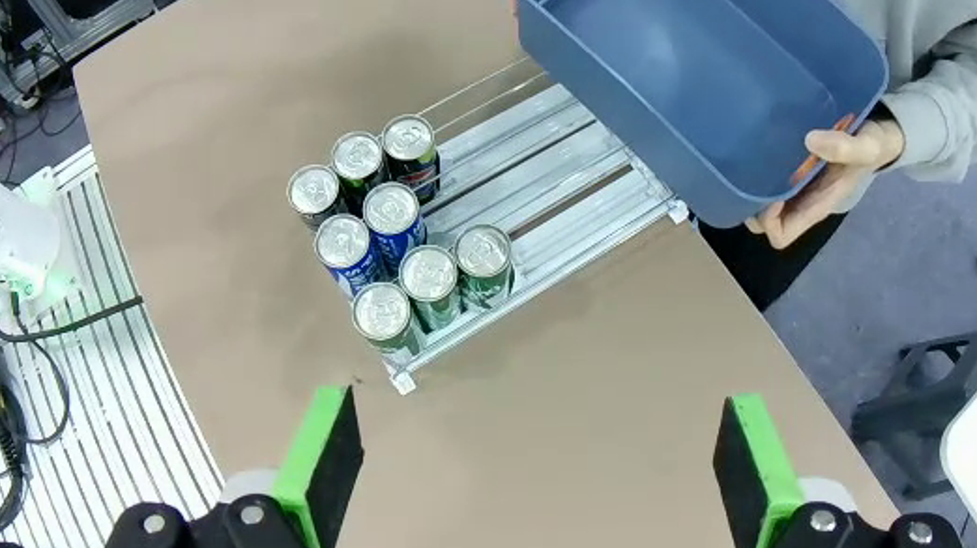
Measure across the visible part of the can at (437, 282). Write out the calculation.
True size ≈ 4.6 cm
Endpoints: (409, 296), (457, 274)
Apparent size = √((457 - 409)² + (296 - 274)²) = 53 px
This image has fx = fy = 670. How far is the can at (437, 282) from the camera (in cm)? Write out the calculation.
Distance from the camera = focal length · true size / apparent size = 670 · 4.6 / 53 = 58.2 cm
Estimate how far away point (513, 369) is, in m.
0.69
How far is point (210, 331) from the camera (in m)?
0.69
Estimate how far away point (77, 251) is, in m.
0.85
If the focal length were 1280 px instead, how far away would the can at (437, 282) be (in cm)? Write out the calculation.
Distance from the camera = focal length · true size / apparent size = 1280 · 4.6 / 53 = 111.1 cm
